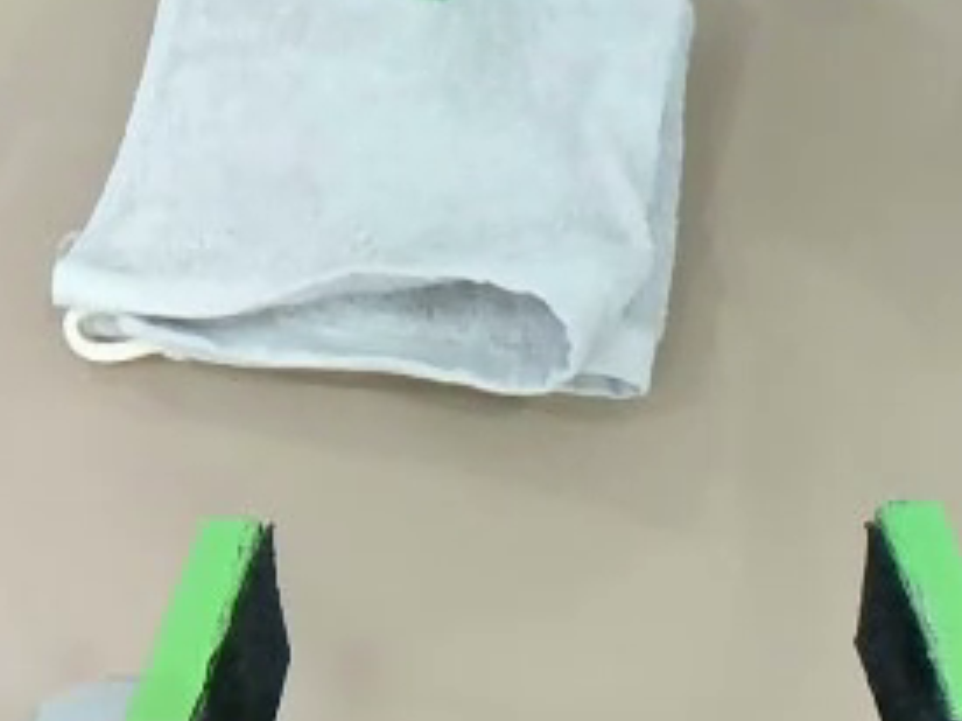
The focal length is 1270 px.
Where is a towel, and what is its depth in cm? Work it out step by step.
Pixel: (369, 176)
Opposite edges: (129, 131), (679, 178)
Span in pixels = √((679 − 129)² + (178 − 131)²) = 552 px
True span ≈ 19.6 cm
Depth = focal length × true span / span in pixels = 1270 × 19.6 / 552 = 45.1 cm
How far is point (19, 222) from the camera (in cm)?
42.4
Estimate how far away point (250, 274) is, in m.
0.411
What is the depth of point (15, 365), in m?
0.397
